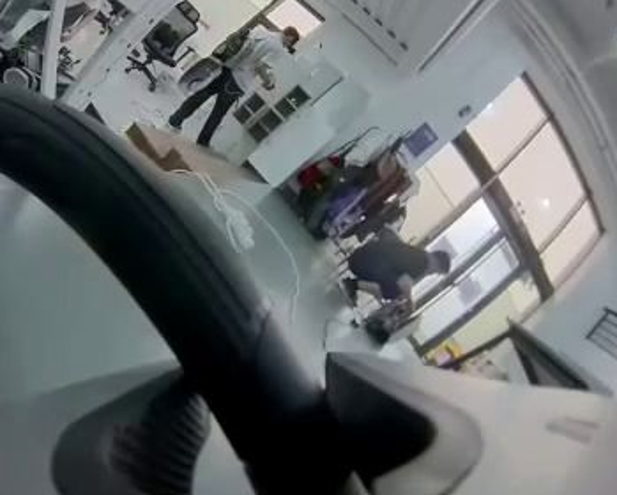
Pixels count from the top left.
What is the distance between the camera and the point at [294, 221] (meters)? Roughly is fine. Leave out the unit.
2.62

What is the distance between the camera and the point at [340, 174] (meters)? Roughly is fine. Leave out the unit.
3.02

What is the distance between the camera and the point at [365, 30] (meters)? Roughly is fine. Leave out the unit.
3.01

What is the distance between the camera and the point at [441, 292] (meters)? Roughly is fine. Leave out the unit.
4.24

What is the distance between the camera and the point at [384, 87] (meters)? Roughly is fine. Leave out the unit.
3.23

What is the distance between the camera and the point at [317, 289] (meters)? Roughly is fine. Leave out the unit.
1.54

